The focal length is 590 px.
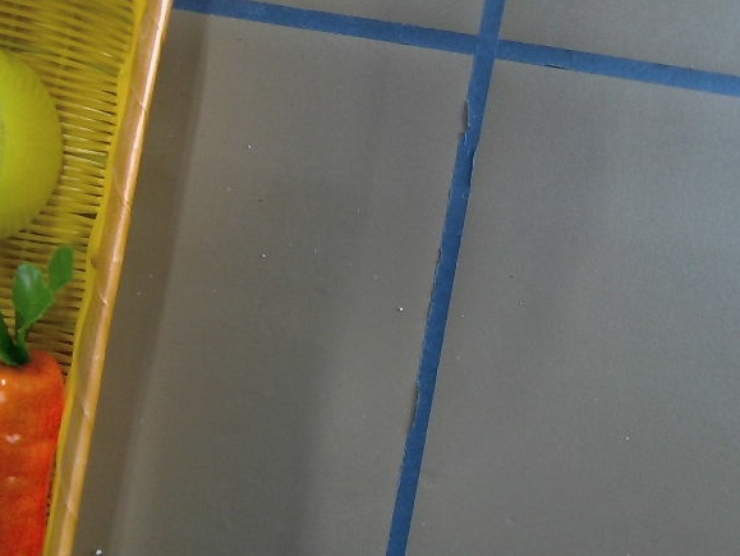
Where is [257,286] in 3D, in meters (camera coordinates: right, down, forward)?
(-0.059, 0.005, 0.311)

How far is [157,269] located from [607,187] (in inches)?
9.36

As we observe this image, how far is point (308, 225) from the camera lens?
308 mm

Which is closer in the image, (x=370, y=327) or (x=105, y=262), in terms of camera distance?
(x=105, y=262)

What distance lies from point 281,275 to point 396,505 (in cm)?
13.8

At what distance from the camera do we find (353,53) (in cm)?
30.0

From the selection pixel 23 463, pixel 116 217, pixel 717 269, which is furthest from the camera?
pixel 717 269

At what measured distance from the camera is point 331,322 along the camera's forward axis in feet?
1.026

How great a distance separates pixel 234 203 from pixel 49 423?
0.138 m

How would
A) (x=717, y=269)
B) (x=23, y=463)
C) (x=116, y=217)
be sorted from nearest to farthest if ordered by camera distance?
(x=116, y=217)
(x=23, y=463)
(x=717, y=269)

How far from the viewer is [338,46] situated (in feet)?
0.984

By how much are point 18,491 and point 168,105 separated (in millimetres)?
203

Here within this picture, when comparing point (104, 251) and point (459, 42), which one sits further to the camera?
point (459, 42)

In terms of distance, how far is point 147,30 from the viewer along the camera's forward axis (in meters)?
0.242

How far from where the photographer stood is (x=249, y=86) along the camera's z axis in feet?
0.988

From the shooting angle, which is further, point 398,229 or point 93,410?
point 398,229

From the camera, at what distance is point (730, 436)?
12.33 inches

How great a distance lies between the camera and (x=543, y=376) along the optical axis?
31.3 cm

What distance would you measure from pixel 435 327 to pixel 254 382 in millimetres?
100

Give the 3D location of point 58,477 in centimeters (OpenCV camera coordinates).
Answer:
(-13.8, 8.8, 26.1)

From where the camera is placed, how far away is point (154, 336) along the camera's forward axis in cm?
31.4

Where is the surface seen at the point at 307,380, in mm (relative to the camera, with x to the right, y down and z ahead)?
(-33, 54, 315)

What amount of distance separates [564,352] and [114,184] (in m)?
0.233
